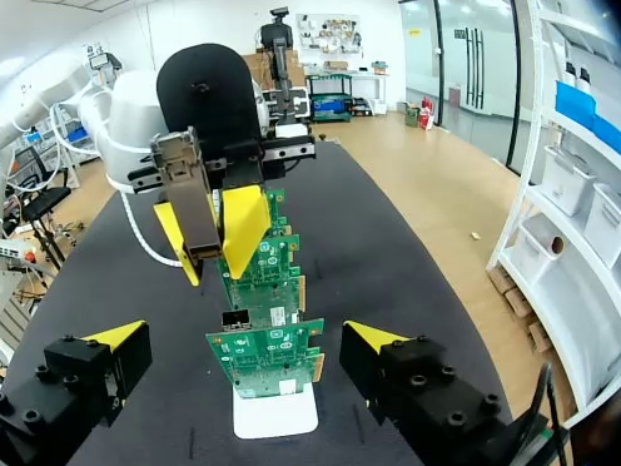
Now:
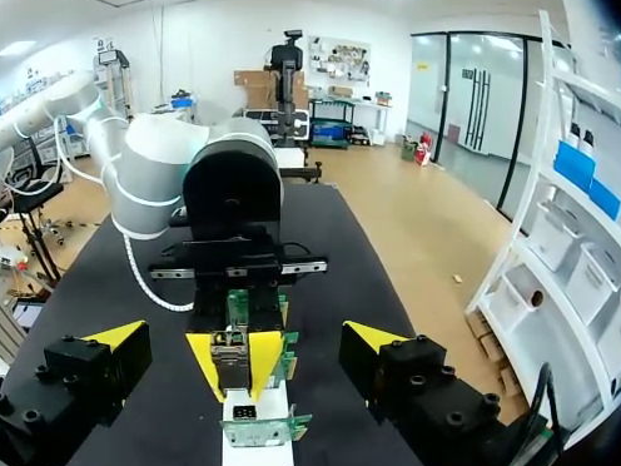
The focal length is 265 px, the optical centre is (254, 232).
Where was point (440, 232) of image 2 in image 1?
[452, 192]
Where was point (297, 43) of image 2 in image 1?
[284, 20]
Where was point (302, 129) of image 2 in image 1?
[302, 106]
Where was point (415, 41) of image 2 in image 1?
[403, 8]
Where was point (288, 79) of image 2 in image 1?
[281, 56]
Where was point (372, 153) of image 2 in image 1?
[375, 123]
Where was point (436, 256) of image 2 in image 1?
[451, 215]
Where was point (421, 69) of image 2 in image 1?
[413, 35]
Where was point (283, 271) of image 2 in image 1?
[269, 157]
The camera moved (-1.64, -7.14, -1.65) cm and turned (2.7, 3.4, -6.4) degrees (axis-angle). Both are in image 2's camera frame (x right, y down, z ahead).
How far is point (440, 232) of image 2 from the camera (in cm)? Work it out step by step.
In image 1: (452, 192)
Lens distortion: too large to triangulate
Depth ~ 184.8 cm
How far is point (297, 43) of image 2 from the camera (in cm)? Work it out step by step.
In image 1: (284, 20)
Lens distortion: too large to triangulate
Depth ~ 304.1 cm
